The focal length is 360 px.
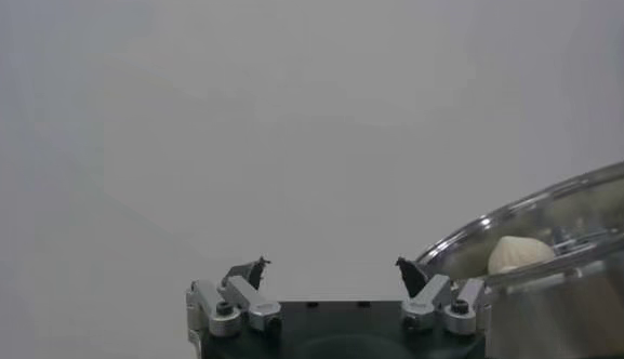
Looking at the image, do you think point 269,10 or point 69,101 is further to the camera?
point 269,10

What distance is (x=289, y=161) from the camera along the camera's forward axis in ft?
2.236

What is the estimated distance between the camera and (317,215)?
0.672 metres

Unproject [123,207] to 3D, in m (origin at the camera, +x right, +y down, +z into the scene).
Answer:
(-0.339, 0.050, 0.639)

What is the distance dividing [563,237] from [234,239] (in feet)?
1.675

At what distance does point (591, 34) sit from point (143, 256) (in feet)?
3.496

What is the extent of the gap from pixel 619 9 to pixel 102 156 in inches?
46.07

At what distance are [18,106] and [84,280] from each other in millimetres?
333

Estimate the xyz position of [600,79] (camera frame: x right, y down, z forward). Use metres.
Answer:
(0.646, -0.223, 0.788)

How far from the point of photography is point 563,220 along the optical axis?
0.455m

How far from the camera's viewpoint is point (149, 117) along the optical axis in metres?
0.662

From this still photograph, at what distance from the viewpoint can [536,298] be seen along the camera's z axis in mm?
248

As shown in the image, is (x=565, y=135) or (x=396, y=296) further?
(x=565, y=135)

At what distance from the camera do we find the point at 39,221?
61.9cm

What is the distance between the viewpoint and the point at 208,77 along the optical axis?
685 mm

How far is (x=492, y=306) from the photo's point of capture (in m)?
0.268

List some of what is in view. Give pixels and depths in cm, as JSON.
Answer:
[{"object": "steamer", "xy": [571, 296], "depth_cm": 23.7}]

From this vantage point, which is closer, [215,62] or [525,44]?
[215,62]
